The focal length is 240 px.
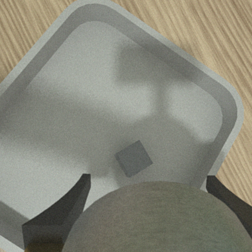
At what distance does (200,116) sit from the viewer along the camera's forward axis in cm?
23.6

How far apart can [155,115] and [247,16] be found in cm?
15.9

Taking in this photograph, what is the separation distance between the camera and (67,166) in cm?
21.2

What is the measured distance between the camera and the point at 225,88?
0.217m

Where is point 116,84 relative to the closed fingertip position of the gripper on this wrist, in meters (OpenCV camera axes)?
(-0.024, -0.077, 0.062)

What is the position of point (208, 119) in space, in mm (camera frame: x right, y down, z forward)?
(81, -6, 236)

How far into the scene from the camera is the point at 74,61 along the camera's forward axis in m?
0.229

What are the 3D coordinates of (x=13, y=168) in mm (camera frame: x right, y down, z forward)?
(-94, 35, 206)

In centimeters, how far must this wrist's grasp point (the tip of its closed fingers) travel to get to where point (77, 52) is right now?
13.8

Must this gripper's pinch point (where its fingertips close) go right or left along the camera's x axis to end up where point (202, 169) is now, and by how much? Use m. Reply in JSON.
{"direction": "right", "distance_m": 0.053}

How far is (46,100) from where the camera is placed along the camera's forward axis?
21.9cm

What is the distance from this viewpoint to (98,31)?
0.237 meters

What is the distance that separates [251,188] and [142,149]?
0.121m

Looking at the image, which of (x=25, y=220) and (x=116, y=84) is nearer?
(x=25, y=220)

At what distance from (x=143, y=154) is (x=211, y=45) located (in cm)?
14.3

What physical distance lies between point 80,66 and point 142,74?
2.32 inches

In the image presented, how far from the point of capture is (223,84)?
8.51 inches

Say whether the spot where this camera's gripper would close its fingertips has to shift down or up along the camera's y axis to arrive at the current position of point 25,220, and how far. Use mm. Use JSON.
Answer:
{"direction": "down", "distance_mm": 39}

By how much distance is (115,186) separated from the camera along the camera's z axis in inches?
8.43

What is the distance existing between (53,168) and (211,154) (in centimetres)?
13.9

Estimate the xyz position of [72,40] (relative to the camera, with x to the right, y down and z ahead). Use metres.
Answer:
(-0.050, -0.081, 0.232)

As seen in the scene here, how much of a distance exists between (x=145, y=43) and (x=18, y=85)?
120mm

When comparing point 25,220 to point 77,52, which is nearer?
point 25,220

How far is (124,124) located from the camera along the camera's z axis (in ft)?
0.737
